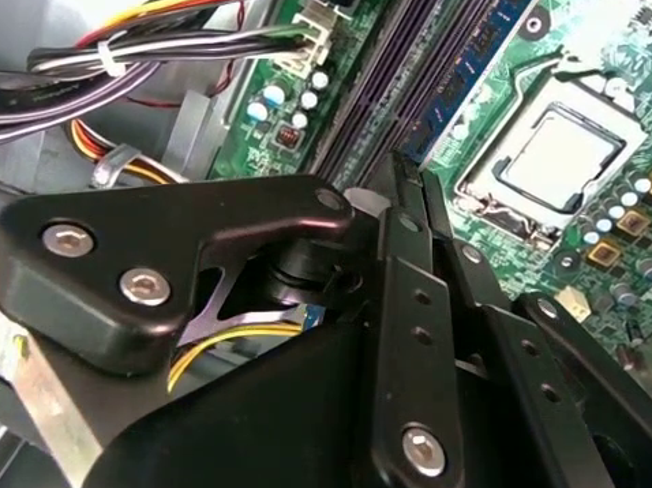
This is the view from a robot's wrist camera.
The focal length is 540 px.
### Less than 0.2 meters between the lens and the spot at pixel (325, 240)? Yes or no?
yes

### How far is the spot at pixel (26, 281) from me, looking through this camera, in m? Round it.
0.07 meters

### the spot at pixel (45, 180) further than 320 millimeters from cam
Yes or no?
no

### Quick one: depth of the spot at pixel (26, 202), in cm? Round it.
8 centimeters

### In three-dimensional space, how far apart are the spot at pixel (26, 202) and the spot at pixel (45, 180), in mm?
138 millimeters

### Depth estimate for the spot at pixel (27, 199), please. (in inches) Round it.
3 inches

